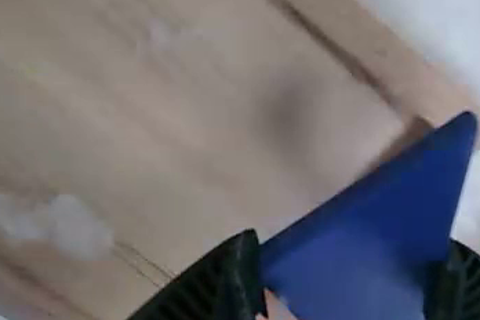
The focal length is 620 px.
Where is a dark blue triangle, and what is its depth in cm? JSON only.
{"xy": [348, 268], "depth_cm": 12.3}
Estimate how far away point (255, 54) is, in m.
0.151
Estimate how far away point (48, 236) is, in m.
0.172
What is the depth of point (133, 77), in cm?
15.4
